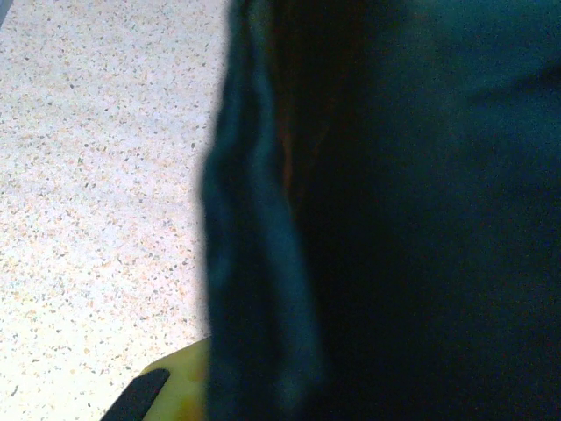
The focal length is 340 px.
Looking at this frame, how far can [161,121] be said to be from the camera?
1.070 feet

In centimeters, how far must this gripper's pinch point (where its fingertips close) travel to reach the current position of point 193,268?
21.3

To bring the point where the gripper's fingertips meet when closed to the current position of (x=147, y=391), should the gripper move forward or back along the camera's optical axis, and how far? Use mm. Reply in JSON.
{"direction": "back", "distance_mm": 36}

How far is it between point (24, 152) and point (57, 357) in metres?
0.19

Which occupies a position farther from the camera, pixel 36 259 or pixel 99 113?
pixel 99 113

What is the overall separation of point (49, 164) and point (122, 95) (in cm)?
9.3

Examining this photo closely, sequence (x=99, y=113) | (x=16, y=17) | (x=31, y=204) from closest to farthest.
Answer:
1. (x=31, y=204)
2. (x=99, y=113)
3. (x=16, y=17)

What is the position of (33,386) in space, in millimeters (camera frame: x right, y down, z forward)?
(-192, 137, 263)

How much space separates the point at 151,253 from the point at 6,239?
4.95 inches

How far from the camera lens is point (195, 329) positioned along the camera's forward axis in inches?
10.98

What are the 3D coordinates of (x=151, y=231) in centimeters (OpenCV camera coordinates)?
(-11.3, 1.8, 29.8)

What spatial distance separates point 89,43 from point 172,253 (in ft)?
0.78

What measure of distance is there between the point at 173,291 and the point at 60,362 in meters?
0.10

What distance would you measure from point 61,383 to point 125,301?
7.6 cm

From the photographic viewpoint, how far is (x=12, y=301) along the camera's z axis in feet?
0.91

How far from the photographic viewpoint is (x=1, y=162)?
1.013 feet

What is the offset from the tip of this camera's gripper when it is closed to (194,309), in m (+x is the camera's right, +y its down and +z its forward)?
(-0.073, 0.048, 0.190)

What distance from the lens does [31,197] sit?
30.1 cm

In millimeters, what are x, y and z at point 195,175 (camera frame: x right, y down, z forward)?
(-78, -31, 313)

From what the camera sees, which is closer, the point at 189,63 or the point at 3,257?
the point at 3,257

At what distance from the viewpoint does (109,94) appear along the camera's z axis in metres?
0.33

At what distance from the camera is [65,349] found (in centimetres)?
27.0

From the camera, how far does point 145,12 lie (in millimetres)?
358

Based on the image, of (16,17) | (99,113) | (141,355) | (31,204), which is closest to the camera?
(141,355)

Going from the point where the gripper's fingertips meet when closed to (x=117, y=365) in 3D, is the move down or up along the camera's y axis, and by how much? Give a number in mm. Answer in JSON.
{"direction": "down", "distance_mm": 89}

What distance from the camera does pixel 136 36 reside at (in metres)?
0.35

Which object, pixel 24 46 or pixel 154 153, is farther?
pixel 24 46
